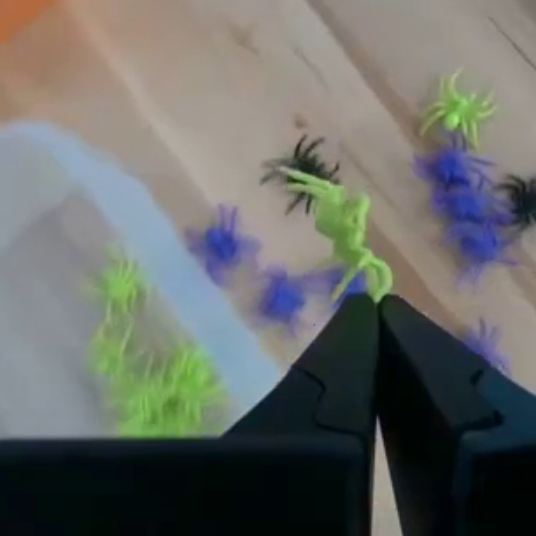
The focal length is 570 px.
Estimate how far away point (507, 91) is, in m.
0.241
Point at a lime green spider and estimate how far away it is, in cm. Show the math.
Location: (461, 109)
Opposite edges: (436, 101), (481, 121)
Span in pixels = sqrt((481 - 436)**2 + (121 - 101)**2) = 49 px
Physical span ~ 2.1 cm
Depth = focal length * physical span / span in pixels = 570 * 2.1 / 49 = 24.4 cm
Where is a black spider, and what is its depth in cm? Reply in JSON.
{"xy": [305, 162], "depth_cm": 24.8}
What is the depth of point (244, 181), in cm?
25.1
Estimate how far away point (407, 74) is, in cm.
24.5
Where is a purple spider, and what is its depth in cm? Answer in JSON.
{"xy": [223, 247], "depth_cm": 25.1}
